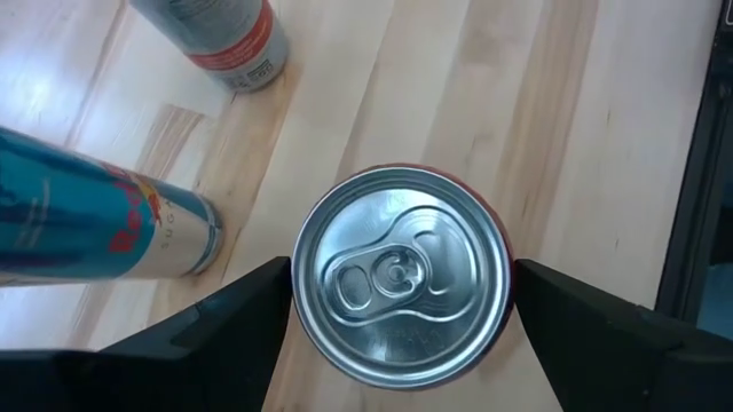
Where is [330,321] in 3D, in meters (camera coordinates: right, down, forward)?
(-0.011, 0.030, 0.099)

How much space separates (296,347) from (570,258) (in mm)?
164

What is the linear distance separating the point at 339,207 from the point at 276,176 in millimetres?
135

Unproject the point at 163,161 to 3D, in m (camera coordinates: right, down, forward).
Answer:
(-0.132, -0.030, 0.236)

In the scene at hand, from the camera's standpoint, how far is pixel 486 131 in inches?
8.65

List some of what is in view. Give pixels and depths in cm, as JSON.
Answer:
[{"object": "red can", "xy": [400, 272], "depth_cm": 9.8}]

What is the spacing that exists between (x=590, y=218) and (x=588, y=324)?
6.17 inches

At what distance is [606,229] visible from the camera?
0.676 ft

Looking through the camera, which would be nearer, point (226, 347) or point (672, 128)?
point (226, 347)

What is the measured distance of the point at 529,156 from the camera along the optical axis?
21.6cm

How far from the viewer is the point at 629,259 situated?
0.203 metres

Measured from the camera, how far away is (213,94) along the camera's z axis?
23.9cm

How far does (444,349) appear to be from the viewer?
9.3cm

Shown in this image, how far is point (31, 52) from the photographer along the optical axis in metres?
0.256

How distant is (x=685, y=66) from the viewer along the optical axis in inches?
8.42

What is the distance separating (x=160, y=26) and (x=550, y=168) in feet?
0.710

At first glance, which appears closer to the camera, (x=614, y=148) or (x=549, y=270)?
(x=549, y=270)

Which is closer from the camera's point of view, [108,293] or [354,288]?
[354,288]
